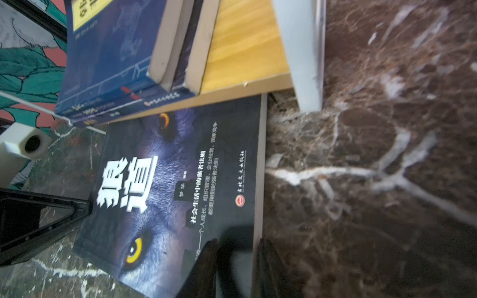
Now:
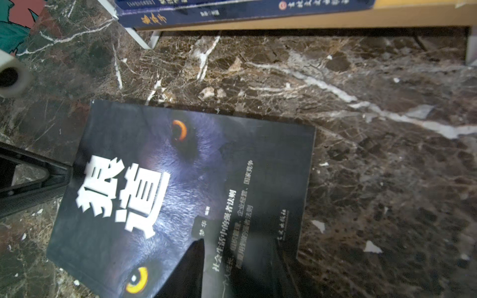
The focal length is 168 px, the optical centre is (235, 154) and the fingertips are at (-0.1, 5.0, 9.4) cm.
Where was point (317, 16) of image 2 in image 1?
[169, 104]
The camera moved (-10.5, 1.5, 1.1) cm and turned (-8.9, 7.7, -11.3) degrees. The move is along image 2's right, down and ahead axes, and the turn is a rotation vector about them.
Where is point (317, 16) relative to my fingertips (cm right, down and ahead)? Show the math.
Same point in image 1: (169, 104)
Lens distortion: small
Without the rotation = (169, 104) rotated by (8.9, -7.7, 11.3) degrees = (151, 53)
Shift in x = 151 - 317 = -166 px
Pixels from centre = 151 - 235 = -84 px
Depth = (focal length * move right - pixels from centre * move ahead) / shift = (168 * (-10.5) - (-84) * 1.1) / (-166) = (-1764 - (-92.4)) / (-166) = -1671.6 / (-166) = 10.1 cm
Right of the camera ≈ 4.9 cm
Down from the camera ≈ -7.8 cm
Offset = (right, down, depth) - fingertips = (4.9, -7.8, 10.1) - (-0.1, 5.0, 9.4) = (5.0, -12.8, 0.7) cm
Between the fingers? no
